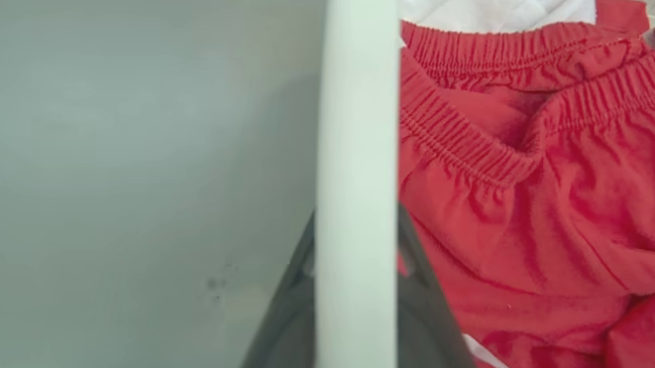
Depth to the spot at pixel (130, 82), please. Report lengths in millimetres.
It's about 351 millimetres away.
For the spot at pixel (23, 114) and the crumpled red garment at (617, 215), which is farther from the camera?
The spot at pixel (23, 114) is the farther one.
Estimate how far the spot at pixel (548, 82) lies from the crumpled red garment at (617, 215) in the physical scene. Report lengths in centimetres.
The distance is about 6.0 centimetres.
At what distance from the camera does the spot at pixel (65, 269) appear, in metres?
The spot at pixel (65, 269) sits about 0.352 metres away.
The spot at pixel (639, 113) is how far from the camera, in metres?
Roughly 0.184 metres from the viewpoint.
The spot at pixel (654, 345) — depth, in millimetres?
Depth: 187 millimetres.
